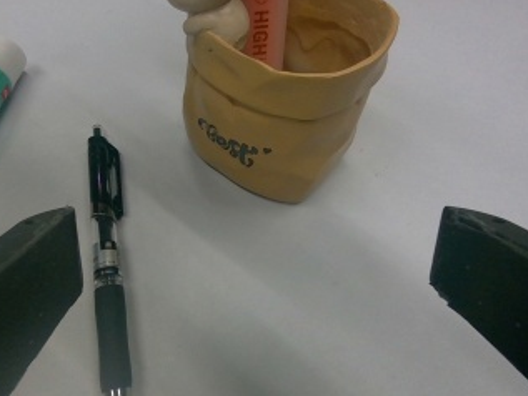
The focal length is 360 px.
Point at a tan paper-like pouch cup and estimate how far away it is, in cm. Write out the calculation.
Location: (272, 118)
Edges: (194, 38), (358, 114)
Span in pixels = √((358 - 194)² + (114 - 38)²) = 181 px
Real span ≈ 6.9 cm
Distance from the camera = focal length × real span / span in pixels = 360 × 6.9 / 181 = 13.7 cm
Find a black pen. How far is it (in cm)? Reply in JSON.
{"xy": [105, 158], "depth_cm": 18.5}
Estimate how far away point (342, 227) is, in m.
0.168
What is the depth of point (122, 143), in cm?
20.1
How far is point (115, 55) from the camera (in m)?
0.248
